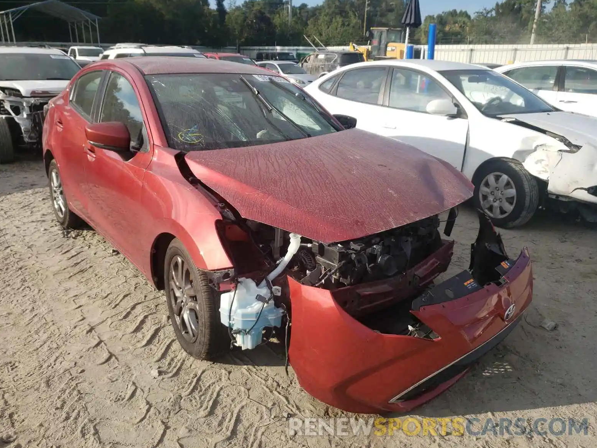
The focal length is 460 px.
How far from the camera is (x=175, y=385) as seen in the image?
270 centimetres

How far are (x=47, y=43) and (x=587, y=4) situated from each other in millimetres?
44522

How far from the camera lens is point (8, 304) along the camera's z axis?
352 cm

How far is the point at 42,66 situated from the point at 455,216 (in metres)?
8.16

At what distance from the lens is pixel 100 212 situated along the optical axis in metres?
3.73

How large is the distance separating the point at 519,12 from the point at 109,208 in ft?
214

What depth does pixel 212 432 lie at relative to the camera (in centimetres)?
239

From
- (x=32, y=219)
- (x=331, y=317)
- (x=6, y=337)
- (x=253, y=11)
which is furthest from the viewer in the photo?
(x=253, y=11)

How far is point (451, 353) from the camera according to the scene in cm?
226

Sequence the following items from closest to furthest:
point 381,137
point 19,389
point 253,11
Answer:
point 19,389 < point 381,137 < point 253,11

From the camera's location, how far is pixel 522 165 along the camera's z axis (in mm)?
5008

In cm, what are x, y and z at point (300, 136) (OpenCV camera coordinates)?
(2, -65, 347)

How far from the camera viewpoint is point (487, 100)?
18.5 ft

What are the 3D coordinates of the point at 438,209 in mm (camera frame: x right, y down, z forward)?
(785, -84, 2613)

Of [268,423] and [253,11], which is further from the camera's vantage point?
[253,11]

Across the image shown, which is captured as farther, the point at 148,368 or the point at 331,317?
the point at 148,368

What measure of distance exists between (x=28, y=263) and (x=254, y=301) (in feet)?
9.30

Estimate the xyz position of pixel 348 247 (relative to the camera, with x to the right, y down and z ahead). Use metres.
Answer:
(0.26, 0.12, 2.40)

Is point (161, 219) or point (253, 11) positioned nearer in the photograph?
point (161, 219)

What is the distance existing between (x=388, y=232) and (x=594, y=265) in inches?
110

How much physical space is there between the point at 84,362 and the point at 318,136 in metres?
2.22

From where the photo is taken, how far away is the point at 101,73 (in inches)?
152

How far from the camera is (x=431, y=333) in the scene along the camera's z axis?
7.31 feet
